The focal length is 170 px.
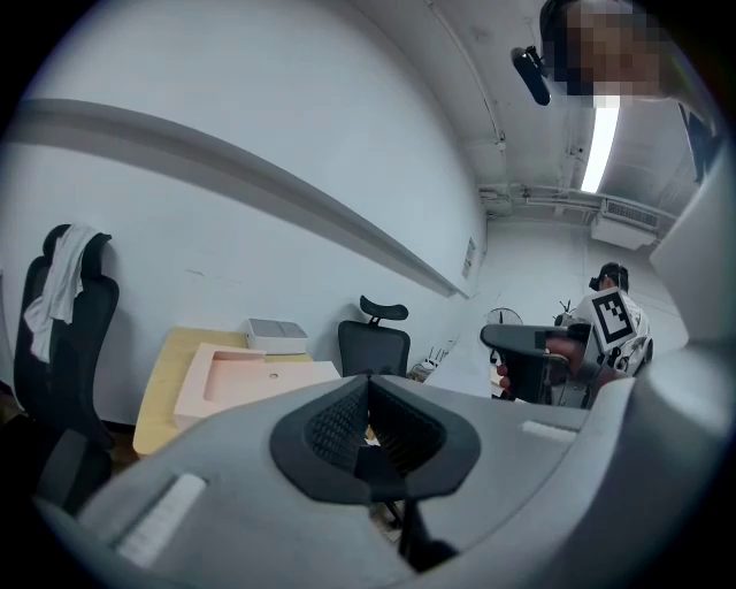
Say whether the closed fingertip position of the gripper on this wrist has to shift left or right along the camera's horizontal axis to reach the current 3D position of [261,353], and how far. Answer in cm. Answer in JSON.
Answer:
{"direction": "left", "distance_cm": 42.8}

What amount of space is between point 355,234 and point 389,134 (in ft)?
2.499

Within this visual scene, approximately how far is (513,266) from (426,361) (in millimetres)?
2670

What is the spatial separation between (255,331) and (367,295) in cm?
85.7

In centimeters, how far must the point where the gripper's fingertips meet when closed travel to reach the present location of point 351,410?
3.3

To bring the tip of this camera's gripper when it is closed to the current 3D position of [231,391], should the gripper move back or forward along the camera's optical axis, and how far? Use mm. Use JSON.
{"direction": "forward", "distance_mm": 287}

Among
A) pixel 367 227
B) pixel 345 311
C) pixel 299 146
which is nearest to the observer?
pixel 299 146

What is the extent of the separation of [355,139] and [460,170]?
1.874 m

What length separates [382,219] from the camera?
107.7 centimetres

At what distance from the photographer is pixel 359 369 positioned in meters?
1.046

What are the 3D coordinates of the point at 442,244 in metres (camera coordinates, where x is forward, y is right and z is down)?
(1.792, 0.803, -0.531)

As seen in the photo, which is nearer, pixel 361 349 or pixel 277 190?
pixel 277 190

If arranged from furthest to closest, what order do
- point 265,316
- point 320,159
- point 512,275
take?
1. point 512,275
2. point 265,316
3. point 320,159

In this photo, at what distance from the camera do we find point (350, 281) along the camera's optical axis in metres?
1.212

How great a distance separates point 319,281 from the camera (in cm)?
104.2

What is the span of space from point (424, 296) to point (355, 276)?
1.143m

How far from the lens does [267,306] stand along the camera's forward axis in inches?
33.50

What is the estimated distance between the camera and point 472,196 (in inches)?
92.32

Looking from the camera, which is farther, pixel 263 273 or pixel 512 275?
pixel 512 275

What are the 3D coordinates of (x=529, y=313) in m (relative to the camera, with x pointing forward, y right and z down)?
(2.580, 3.030, 0.397)

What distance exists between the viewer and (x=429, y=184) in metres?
1.407

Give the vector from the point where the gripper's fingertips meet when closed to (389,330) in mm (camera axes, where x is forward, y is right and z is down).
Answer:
(1181, 144, 237)

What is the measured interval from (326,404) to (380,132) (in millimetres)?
1375

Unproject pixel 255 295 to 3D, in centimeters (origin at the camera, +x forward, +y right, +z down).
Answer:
(79.6, -58.0, 1.3)

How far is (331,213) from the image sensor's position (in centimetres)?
99.2

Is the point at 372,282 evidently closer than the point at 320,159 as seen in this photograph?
No

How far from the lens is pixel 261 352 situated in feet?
1.951
